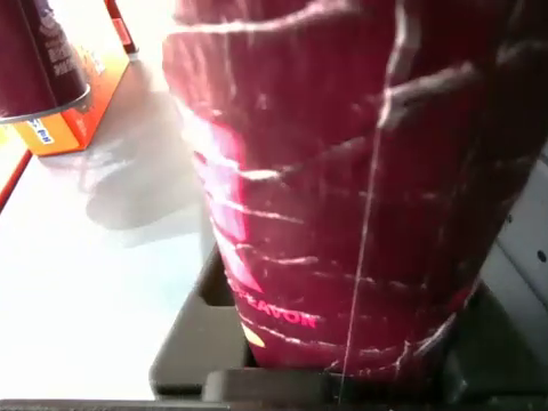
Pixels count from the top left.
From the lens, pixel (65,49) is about 7.6 in away.
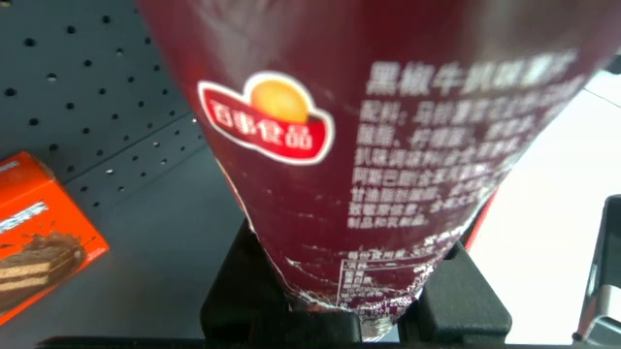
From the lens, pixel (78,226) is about 9.5 in away.
